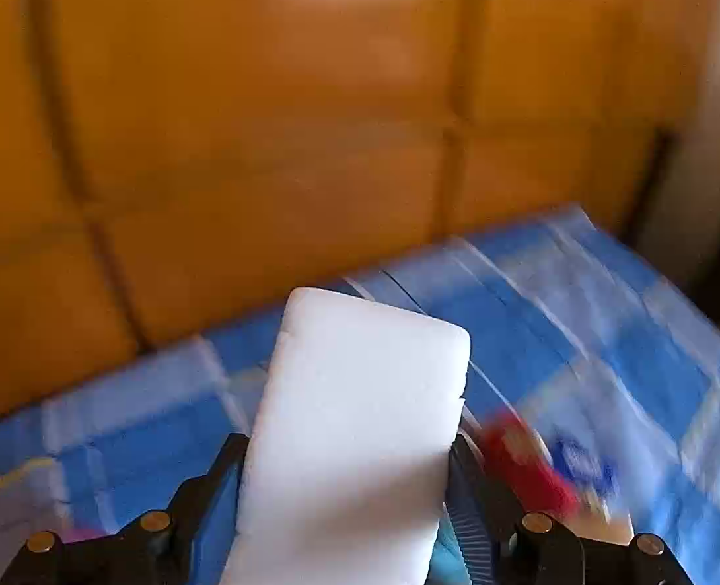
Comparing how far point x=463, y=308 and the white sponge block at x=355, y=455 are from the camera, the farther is point x=463, y=308.
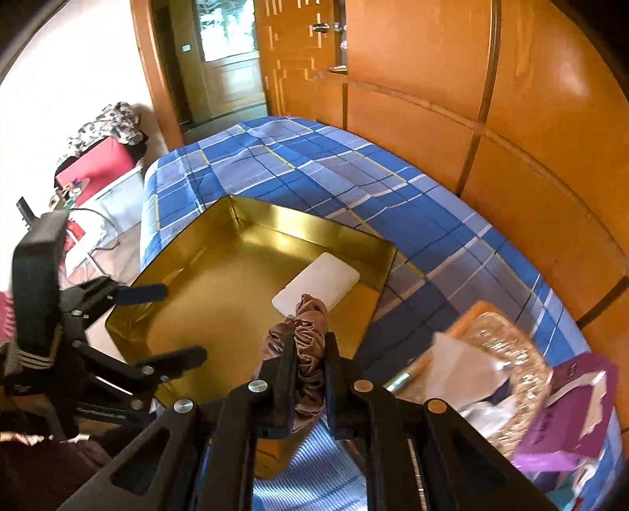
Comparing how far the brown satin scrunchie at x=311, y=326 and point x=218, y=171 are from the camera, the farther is point x=218, y=171.
